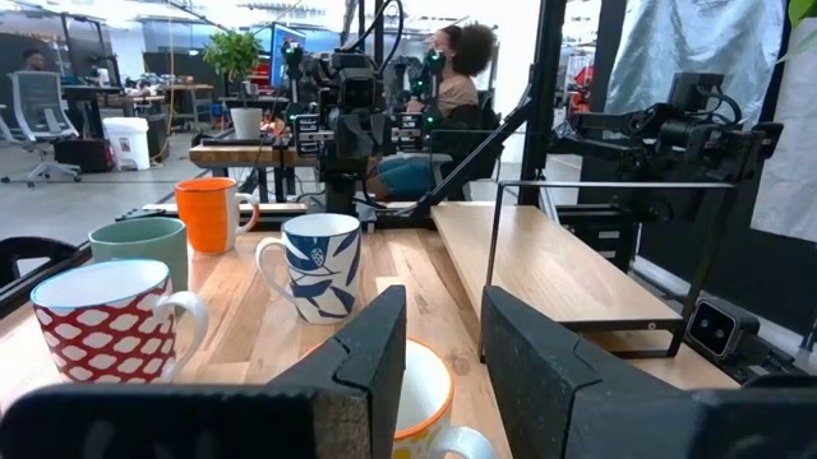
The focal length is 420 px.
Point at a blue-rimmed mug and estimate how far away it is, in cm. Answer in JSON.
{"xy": [319, 241], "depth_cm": 41.3}
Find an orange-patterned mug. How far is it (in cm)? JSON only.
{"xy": [208, 199], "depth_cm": 59.9}
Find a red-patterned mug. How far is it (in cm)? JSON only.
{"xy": [104, 305], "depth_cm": 27.3}
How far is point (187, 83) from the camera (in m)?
5.057
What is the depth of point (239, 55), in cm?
173.6
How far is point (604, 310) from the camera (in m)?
0.411
